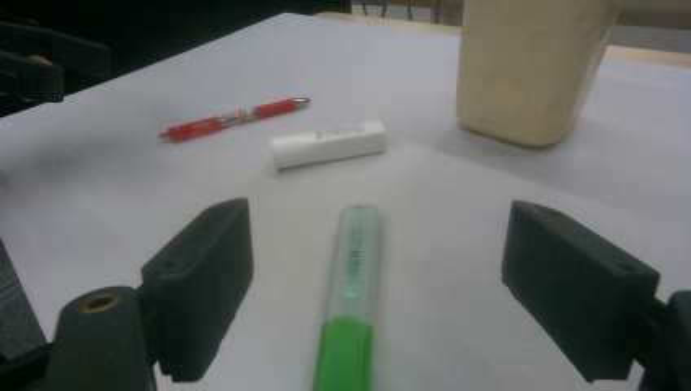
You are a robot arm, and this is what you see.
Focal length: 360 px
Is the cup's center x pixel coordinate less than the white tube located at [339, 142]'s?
No
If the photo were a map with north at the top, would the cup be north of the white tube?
Yes
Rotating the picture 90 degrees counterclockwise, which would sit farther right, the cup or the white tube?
The white tube
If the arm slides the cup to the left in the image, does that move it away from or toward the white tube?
Toward
